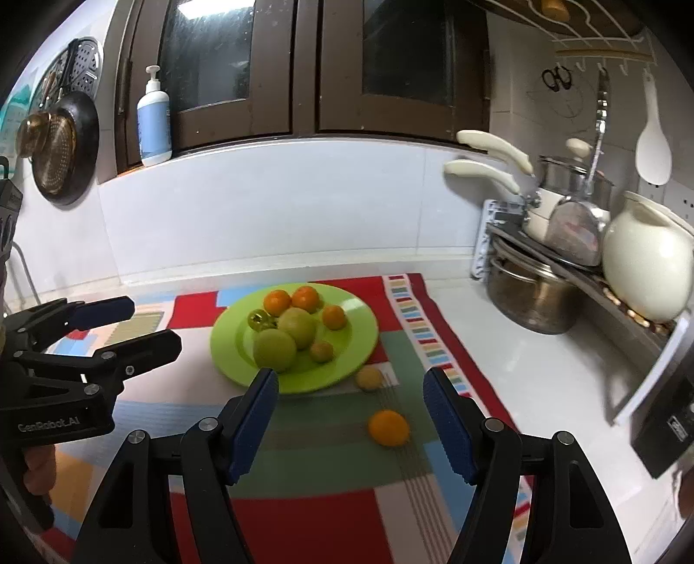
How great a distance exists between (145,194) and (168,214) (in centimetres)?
6.0

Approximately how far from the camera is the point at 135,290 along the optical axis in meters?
0.388

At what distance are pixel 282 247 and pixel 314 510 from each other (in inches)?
14.92

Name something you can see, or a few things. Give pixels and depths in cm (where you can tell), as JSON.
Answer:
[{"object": "patchwork mat", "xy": [304, 512], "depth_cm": 16.1}, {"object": "lime green plate", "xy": [360, 330], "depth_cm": 34.4}, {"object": "soap bottle", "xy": [154, 122], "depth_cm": 27.0}, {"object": "metal rack", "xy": [564, 269], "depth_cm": 27.4}, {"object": "loose orange", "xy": [388, 427], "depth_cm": 21.2}, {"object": "white kettle", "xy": [642, 269]}]

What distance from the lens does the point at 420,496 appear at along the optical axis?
0.569 ft

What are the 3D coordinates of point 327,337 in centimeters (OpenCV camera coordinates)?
(-3.1, 5.1, 34.4)

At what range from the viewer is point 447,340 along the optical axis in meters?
0.348

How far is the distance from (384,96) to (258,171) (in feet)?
0.855

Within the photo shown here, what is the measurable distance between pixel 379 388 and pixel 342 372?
0.150 ft

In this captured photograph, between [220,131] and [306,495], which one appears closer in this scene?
[306,495]

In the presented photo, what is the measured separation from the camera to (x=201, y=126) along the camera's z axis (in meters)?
0.342

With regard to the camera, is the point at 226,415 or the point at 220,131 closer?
the point at 226,415

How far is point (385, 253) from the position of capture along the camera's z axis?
47.0 centimetres

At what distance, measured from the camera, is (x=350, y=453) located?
0.699 feet

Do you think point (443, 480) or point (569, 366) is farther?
point (569, 366)

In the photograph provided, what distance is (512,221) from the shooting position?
0.416m

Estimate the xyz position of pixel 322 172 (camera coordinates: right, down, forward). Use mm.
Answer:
(-44, -193, 378)

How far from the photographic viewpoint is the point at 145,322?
13.99 inches
